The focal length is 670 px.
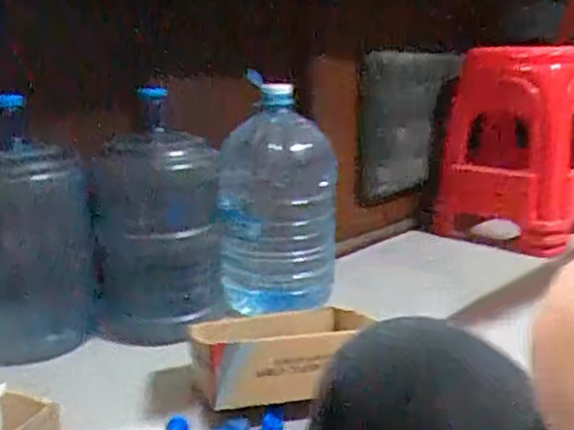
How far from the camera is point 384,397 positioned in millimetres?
374

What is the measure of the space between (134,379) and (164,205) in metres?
0.374

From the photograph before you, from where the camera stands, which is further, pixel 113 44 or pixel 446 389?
pixel 113 44

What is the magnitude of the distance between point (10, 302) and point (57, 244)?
14.4 cm

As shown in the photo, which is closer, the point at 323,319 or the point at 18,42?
the point at 18,42

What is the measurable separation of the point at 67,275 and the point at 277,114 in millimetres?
499

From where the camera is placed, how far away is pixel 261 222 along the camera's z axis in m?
1.339

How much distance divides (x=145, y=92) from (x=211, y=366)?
1.575 ft

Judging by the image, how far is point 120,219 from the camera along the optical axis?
122.6cm

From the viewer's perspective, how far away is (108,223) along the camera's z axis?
4.011 feet

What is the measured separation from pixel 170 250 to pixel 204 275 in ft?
0.313

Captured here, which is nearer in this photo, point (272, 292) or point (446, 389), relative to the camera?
point (446, 389)

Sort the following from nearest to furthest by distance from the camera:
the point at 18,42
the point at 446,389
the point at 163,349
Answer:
the point at 446,389 < the point at 18,42 < the point at 163,349

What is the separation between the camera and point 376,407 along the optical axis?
37.7cm

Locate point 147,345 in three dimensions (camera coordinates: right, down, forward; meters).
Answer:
(-0.278, 0.259, 1.310)

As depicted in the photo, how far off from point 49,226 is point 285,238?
1.524 feet

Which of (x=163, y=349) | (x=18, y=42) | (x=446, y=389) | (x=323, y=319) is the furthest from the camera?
(x=163, y=349)

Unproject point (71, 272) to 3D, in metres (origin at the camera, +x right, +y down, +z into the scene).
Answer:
(-0.399, 0.106, 1.216)

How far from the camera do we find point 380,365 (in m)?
0.369

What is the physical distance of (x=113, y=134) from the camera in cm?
116.2

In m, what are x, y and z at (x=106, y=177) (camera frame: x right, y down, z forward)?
(-0.329, -0.068, 1.196)

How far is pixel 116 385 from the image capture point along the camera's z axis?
1.330 meters

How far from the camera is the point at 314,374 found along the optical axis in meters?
1.013
